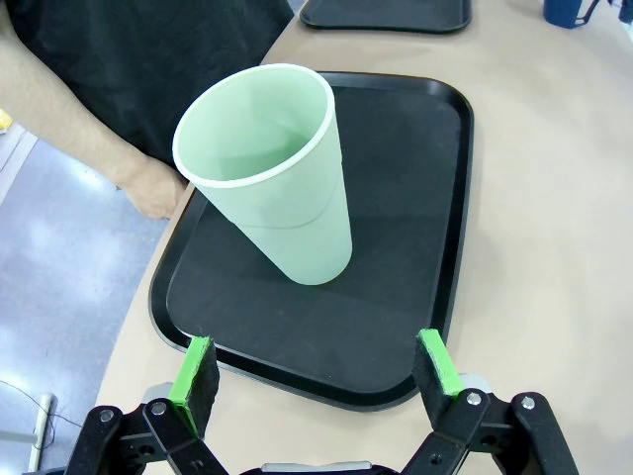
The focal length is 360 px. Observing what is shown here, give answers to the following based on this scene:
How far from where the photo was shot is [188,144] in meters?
0.174

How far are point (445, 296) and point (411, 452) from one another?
12.0 centimetres

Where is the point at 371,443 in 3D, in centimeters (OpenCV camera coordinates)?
(4.1, 14.6, 23.2)

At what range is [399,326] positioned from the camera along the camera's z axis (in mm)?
265

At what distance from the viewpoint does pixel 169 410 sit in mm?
89

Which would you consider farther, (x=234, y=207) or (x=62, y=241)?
(x=62, y=241)

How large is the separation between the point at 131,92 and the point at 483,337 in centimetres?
44.8

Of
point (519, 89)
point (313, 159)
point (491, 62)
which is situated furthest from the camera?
point (491, 62)

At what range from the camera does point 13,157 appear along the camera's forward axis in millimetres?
2263

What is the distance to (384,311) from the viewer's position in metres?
0.273

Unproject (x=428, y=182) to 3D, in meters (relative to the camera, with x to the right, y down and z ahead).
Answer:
(0.104, -0.056, 0.315)

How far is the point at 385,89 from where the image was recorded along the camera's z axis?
0.381 m

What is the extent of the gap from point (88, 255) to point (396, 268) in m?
1.773

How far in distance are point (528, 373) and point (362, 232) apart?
182 millimetres

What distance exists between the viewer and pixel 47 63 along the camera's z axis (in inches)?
11.33

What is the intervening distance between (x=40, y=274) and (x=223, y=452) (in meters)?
2.031

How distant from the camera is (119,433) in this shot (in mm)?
81

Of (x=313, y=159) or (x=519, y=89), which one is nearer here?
(x=313, y=159)

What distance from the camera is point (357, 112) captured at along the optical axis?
1.224 feet

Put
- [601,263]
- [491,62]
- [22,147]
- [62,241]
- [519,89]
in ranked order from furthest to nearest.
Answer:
[22,147] → [62,241] → [491,62] → [519,89] → [601,263]

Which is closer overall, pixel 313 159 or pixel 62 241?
pixel 313 159

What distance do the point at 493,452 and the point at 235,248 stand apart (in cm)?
27.9

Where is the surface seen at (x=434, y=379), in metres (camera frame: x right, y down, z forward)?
(0.038, 0.043, 0.105)
